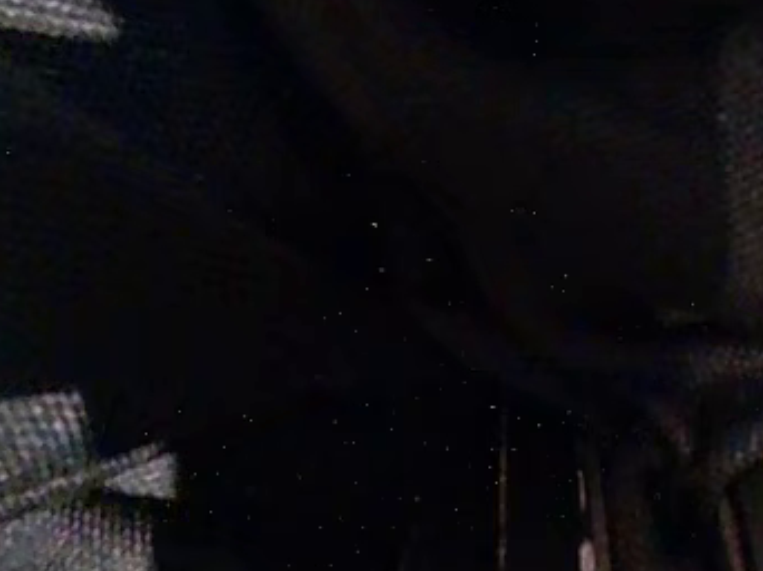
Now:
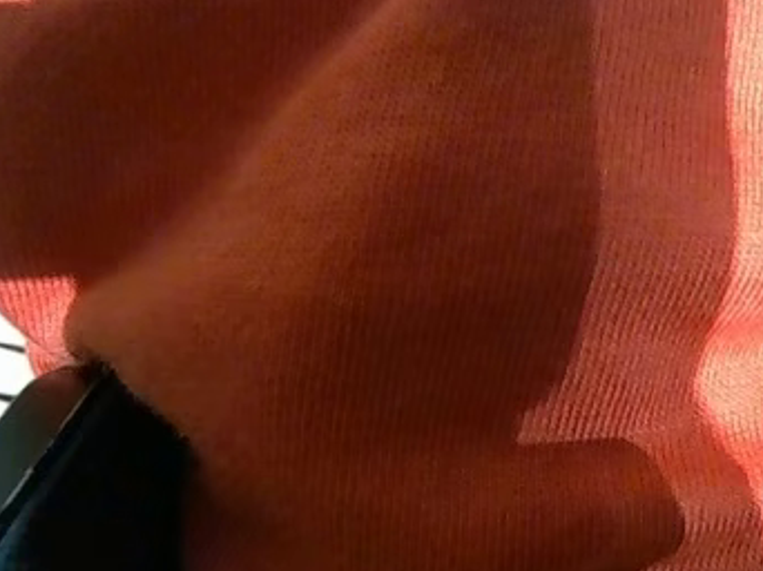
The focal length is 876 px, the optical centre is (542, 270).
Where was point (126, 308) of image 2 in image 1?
moved
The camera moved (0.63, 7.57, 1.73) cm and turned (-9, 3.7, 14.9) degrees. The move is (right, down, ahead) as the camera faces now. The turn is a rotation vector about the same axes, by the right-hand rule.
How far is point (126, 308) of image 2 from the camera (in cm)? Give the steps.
Same point in image 1: it moved, so can't triangulate
Depth by eye: about 7.3 cm
